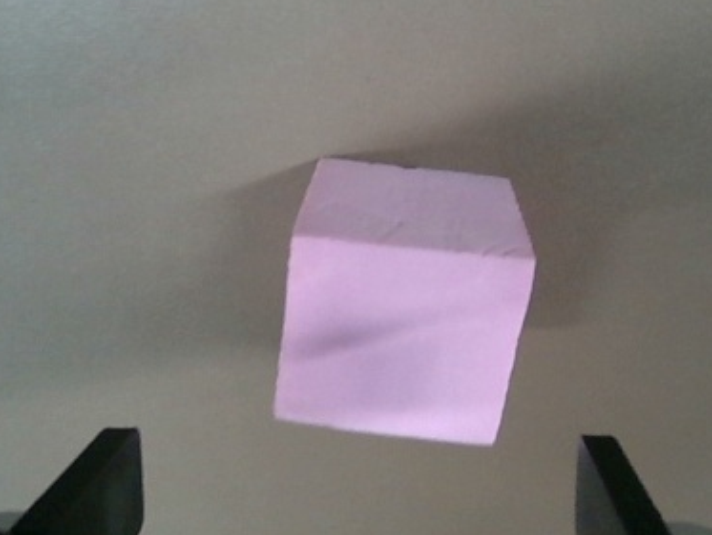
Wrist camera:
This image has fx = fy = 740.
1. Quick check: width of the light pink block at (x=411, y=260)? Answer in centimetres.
6.2
